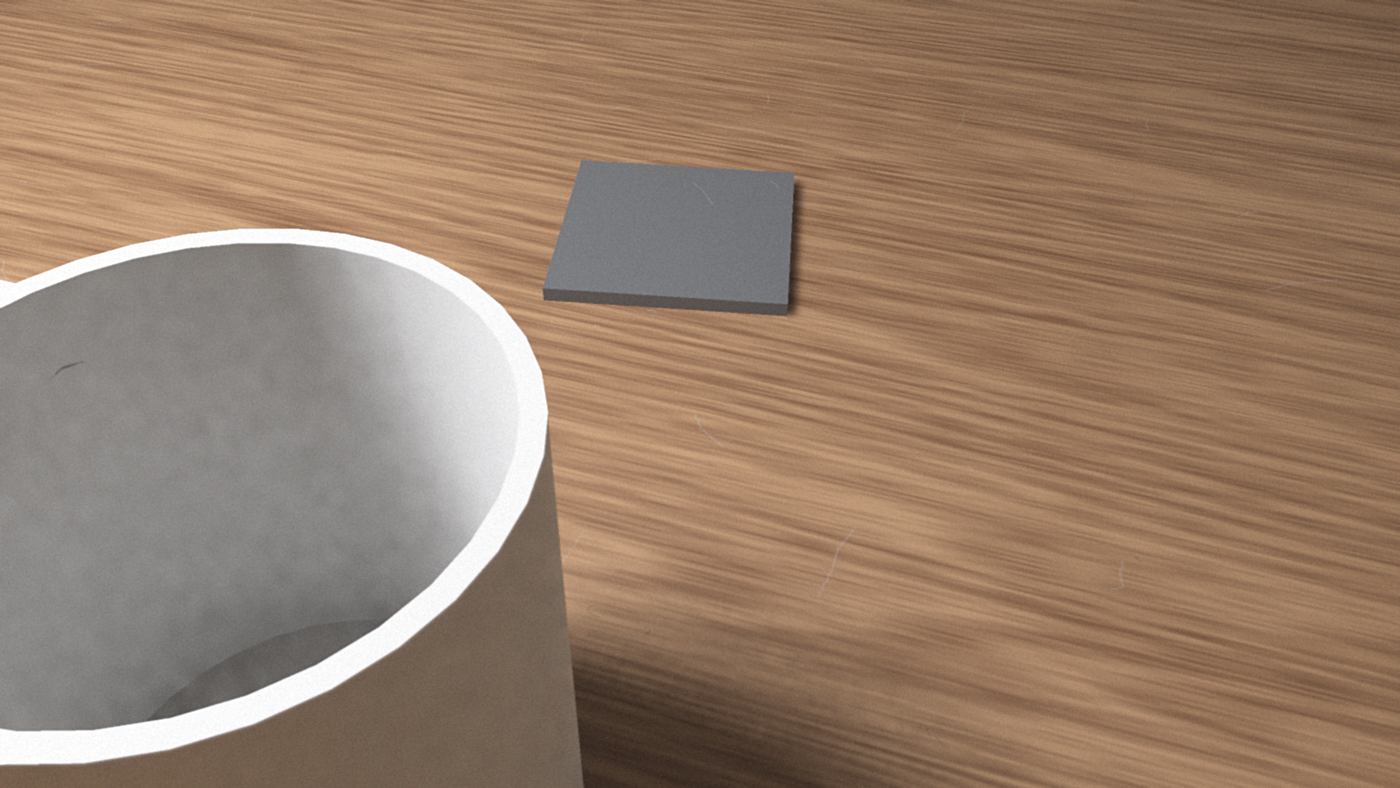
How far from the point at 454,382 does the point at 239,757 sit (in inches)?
2.57

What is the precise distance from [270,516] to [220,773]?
0.289ft

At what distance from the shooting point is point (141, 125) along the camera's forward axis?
1.117ft

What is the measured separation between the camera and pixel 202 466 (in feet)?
0.58

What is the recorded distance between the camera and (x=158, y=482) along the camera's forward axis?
0.569 feet

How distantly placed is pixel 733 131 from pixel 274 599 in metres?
0.20

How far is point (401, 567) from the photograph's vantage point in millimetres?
198

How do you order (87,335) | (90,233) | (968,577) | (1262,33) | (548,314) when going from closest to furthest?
(87,335), (968,577), (548,314), (90,233), (1262,33)

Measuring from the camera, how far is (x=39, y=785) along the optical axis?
3.99 inches

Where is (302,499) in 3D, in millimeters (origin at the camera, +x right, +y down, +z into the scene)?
(-62, 17, 187)

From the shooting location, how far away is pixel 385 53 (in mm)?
376

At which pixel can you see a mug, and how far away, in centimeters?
(276,525), 18.9 centimeters

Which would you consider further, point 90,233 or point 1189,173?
point 1189,173

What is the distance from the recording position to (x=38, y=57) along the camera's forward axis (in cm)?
37.0

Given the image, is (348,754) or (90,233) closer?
(348,754)

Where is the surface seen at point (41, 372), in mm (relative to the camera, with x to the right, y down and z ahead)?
(-84, -3, 152)

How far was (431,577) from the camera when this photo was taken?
0.20 meters

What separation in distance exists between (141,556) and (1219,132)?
1.006ft
